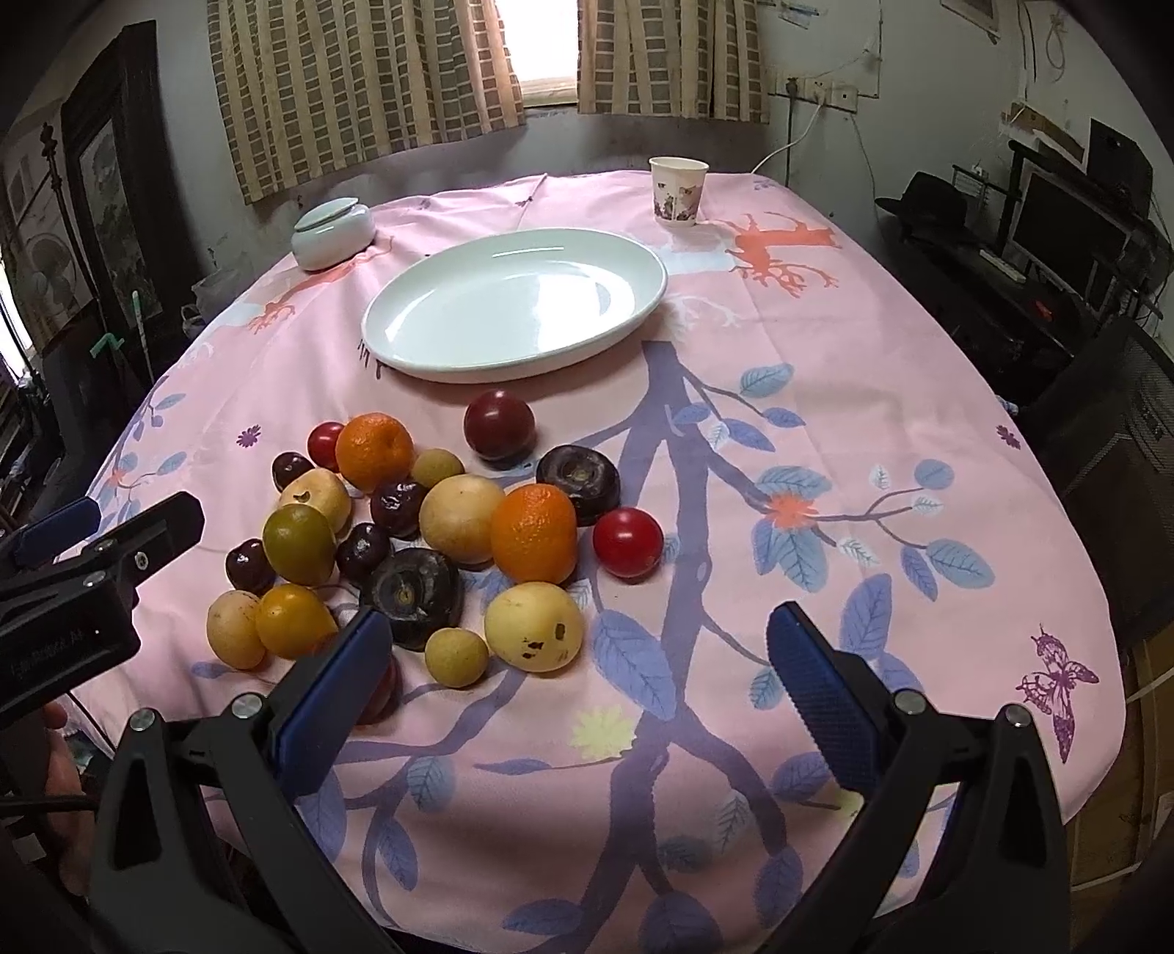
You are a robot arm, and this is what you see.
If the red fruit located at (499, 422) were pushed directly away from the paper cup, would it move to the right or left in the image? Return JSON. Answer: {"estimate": "left"}
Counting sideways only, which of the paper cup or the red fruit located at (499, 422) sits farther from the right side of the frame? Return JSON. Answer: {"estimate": "the red fruit"}
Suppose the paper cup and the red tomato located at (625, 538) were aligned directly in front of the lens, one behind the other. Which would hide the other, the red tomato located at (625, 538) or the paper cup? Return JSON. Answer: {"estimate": "the red tomato"}
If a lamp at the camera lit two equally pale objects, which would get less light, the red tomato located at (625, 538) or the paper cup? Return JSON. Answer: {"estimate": "the paper cup"}
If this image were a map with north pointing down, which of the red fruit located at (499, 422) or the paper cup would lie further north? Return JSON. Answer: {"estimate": "the red fruit"}
